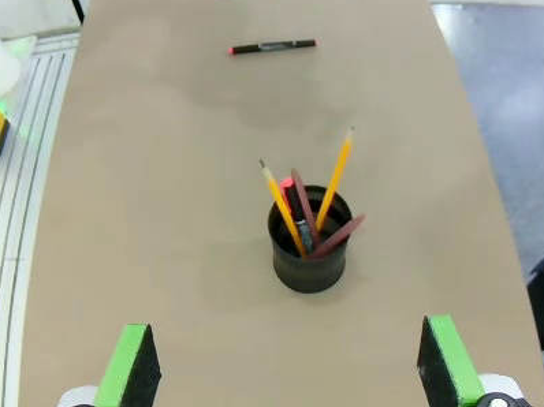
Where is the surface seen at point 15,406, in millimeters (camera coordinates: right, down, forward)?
(-376, 298, 619)

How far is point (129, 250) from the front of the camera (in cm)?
58.5

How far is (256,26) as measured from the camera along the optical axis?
2.497 ft

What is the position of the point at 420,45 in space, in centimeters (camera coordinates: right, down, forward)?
(23.0, -24.5, 72.2)

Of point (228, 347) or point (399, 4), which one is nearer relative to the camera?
point (228, 347)

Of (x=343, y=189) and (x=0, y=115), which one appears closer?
(x=343, y=189)

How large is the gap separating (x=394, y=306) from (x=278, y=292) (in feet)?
0.428

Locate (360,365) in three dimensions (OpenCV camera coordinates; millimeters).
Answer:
(93, 172, 504)

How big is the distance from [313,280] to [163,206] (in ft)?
0.713

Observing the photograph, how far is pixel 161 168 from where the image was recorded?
0.640 meters

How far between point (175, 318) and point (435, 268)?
0.987 feet

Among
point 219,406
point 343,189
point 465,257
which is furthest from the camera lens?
point 343,189

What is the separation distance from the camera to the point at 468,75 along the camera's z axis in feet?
6.237

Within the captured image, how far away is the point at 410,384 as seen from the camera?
489 millimetres

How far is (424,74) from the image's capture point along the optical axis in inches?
27.26

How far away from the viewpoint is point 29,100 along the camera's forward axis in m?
0.897

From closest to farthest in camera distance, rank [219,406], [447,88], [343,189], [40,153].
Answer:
[219,406] → [343,189] → [447,88] → [40,153]

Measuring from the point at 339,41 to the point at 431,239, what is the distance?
0.347m

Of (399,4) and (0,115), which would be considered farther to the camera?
(0,115)

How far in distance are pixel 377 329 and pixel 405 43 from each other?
0.448 meters

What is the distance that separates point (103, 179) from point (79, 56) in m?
0.258

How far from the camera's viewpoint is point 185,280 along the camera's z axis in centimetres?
56.3

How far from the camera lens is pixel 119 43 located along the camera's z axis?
2.508 feet
